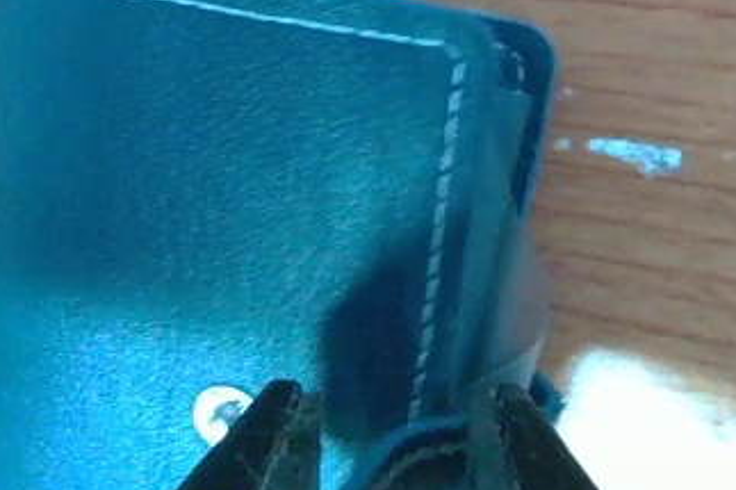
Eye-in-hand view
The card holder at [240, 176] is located 3.2 centimeters from the end effector's fingertips.
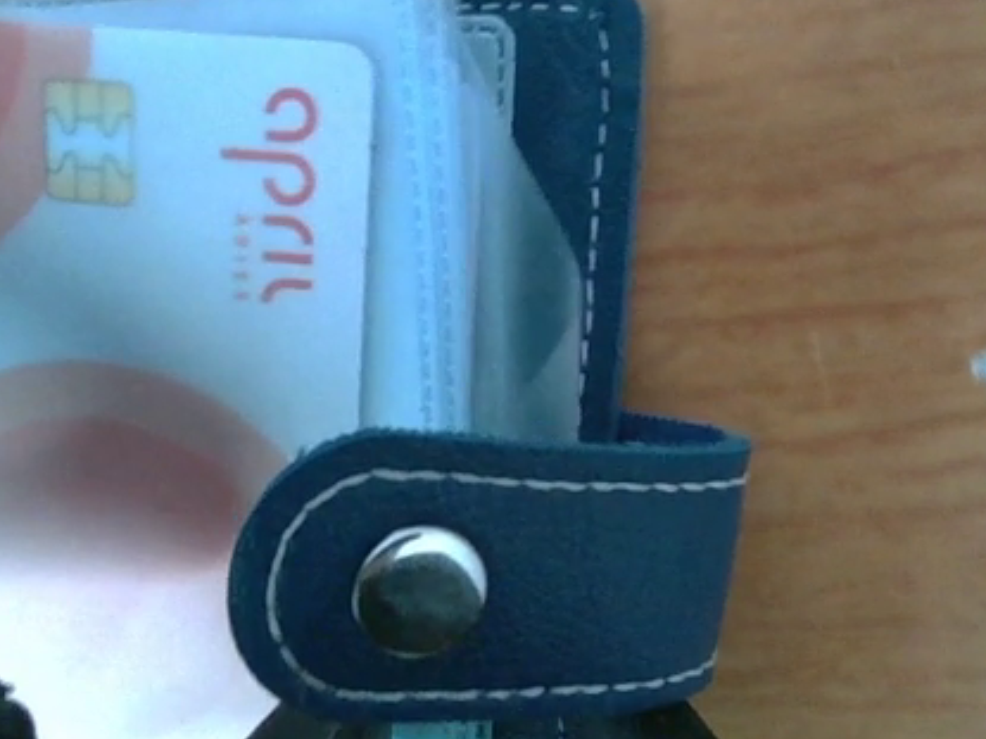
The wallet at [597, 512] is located 3.5 centimeters from the end effector's fingertips.
